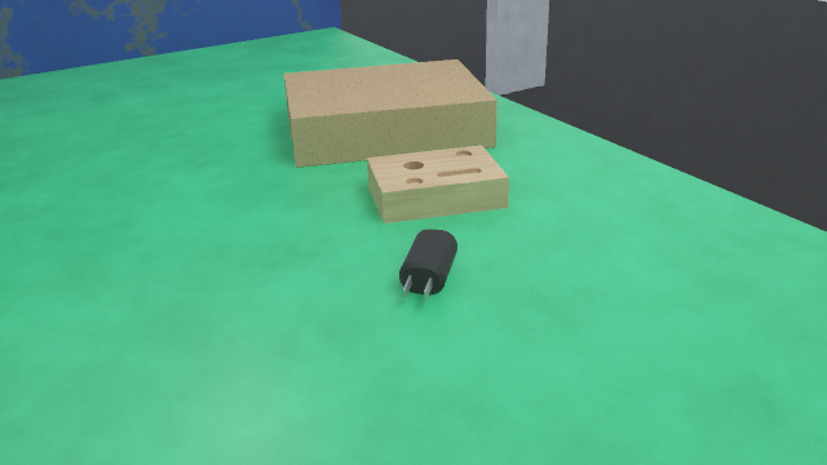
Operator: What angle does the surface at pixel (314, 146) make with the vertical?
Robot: 0°
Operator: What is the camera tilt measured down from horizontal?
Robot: 28°
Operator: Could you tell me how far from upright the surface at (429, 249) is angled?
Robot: 88°
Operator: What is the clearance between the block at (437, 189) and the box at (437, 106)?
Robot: 52mm
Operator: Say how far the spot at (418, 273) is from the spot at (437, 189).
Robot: 109mm
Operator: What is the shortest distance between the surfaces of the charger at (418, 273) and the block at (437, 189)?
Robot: 54mm
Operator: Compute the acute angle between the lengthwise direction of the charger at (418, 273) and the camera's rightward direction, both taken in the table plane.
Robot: 77°
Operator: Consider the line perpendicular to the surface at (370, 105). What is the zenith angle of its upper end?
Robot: 1°
